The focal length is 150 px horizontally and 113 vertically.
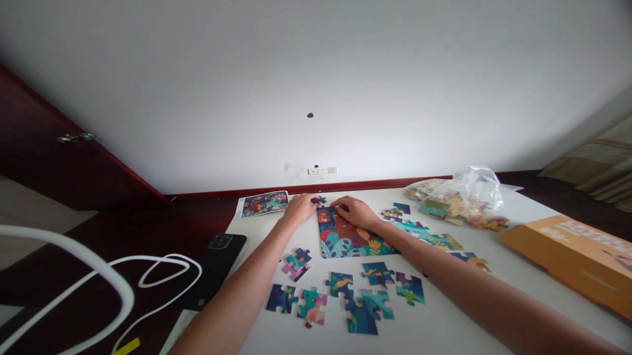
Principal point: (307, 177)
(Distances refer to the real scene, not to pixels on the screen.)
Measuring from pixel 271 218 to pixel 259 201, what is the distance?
4.28 inches

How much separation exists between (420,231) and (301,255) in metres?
0.305

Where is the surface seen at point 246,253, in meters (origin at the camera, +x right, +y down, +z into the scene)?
(-0.148, 0.245, 0.369)

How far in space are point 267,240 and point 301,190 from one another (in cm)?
146.9

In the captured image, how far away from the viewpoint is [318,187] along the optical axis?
181.7cm

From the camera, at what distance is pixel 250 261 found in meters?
0.294

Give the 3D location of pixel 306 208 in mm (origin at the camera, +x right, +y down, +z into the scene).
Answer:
(-4, 114, 416)

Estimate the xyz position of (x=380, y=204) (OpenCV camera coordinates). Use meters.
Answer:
(0.227, 0.115, 0.478)

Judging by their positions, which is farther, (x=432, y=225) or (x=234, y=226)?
(x=234, y=226)

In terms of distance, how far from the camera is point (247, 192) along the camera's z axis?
180.8cm

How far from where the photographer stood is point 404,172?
1.453 metres

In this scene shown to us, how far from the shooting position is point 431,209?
0.421 meters

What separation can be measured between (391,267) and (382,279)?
3.7cm

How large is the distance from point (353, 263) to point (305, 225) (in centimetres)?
16.2

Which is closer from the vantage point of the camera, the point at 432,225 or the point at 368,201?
the point at 432,225

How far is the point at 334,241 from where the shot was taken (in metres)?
0.379

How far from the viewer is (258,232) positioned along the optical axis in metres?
0.423

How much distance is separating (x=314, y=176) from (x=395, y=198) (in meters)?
0.991

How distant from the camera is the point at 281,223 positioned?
0.366 m

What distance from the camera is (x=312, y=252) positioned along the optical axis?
35.7cm
